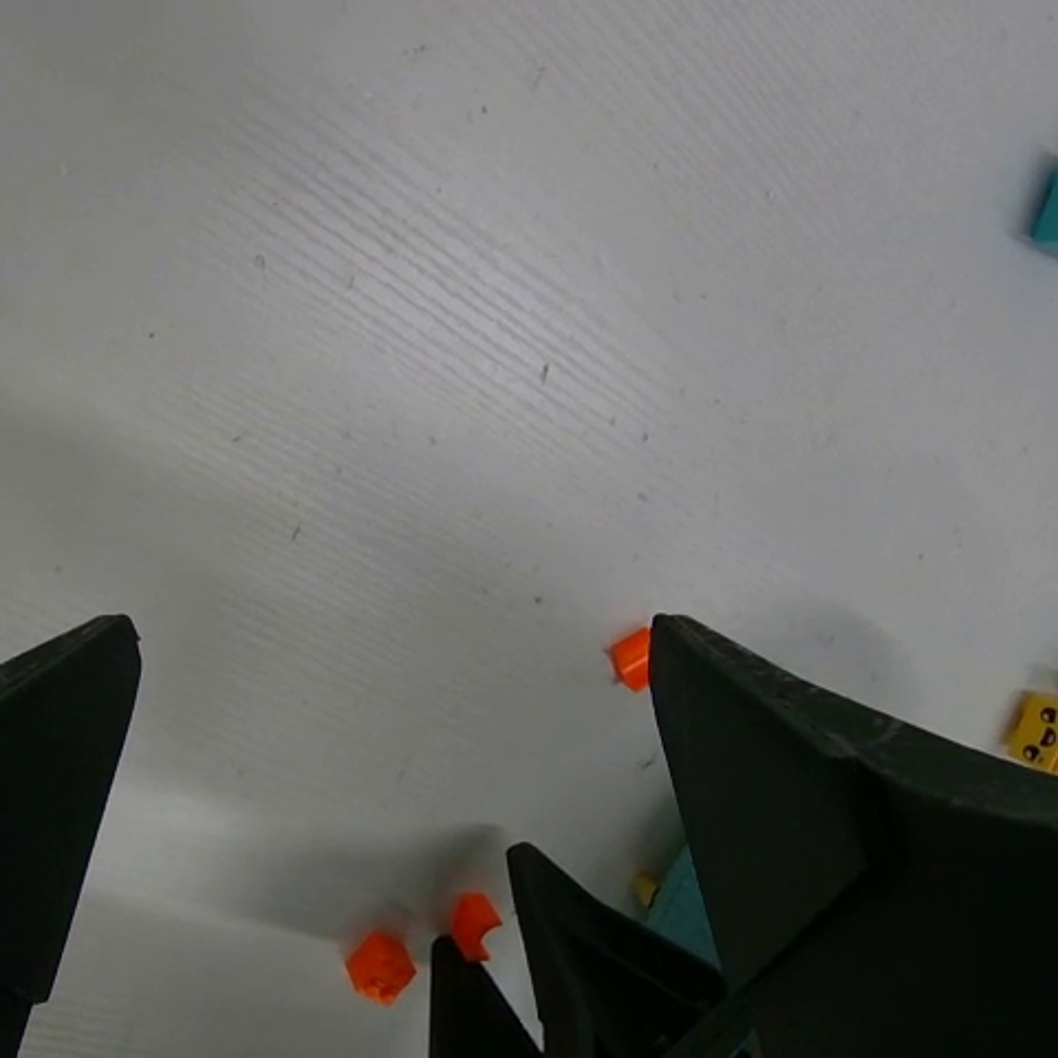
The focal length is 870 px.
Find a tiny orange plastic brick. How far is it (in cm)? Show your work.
Pixel: (382, 970)
Endpoints: (359, 993), (402, 944)
Size in the image = sqrt((402 - 359)^2 + (993 - 944)^2) = 65 px
Real size: about 2.1 cm
Distance from the camera = focal length * real size / size in the image = 870 * 2.1 / 65 = 28.1 cm
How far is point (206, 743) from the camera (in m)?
0.253
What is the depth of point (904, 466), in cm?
32.6
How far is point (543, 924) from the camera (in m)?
0.251
